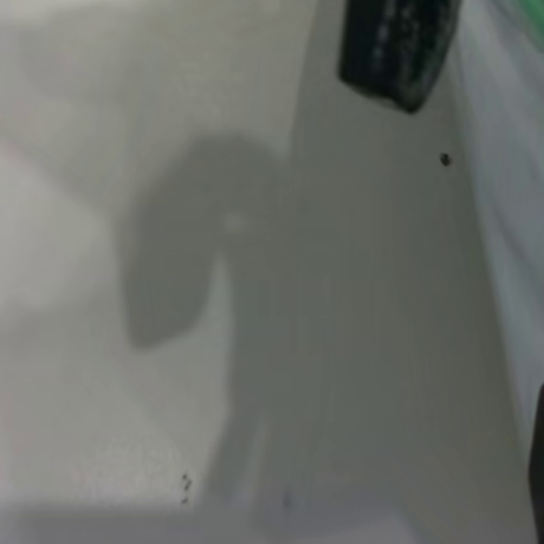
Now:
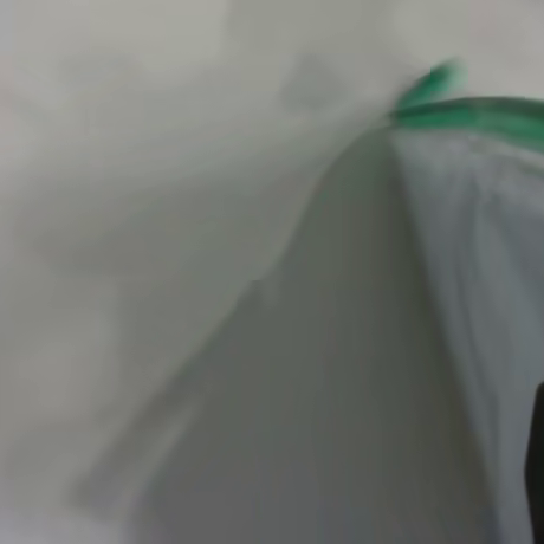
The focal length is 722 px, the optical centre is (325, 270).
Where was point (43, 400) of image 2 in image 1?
out of view
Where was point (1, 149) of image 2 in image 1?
out of view
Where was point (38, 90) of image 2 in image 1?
out of view
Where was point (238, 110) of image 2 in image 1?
out of view
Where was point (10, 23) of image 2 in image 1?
out of view
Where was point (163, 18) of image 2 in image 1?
out of view
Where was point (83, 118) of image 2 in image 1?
out of view
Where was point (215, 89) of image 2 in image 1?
out of view
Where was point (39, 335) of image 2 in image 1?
out of view
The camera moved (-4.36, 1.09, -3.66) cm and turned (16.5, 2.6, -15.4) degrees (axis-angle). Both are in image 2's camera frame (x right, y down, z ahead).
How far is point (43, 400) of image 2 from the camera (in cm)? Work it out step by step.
Same point in image 1: out of view, so can't triangulate
Depth ≈ 21.4 cm
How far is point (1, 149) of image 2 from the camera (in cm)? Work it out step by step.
Same point in image 1: out of view, so can't triangulate
Depth ≈ 24.0 cm
